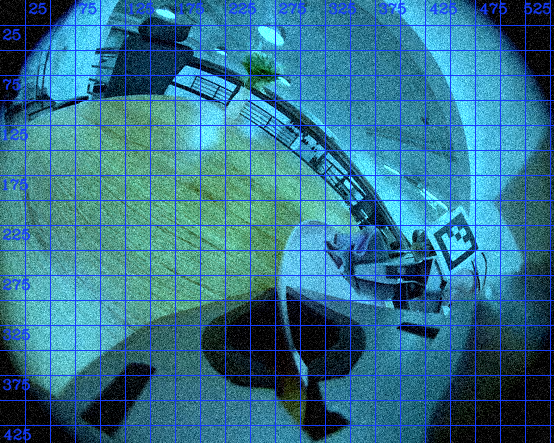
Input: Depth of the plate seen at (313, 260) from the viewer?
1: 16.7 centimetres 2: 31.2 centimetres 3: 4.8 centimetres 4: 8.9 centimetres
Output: 1
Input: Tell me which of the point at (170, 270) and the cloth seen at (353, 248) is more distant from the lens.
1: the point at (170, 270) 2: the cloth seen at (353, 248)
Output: 2
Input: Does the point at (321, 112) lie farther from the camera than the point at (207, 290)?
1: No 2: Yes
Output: 2
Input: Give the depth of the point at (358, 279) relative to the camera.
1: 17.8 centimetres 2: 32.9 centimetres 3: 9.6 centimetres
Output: 1
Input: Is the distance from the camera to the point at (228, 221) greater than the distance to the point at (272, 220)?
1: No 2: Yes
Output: 1
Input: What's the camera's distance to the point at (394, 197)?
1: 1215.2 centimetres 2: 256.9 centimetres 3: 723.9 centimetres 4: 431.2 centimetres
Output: 4
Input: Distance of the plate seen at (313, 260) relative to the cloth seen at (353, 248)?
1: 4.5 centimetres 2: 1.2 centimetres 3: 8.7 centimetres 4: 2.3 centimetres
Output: 3
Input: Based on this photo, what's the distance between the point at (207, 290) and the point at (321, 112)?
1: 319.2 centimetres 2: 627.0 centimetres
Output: 2
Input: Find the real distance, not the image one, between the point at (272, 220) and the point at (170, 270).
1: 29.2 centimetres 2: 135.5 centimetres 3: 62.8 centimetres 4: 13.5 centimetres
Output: 4
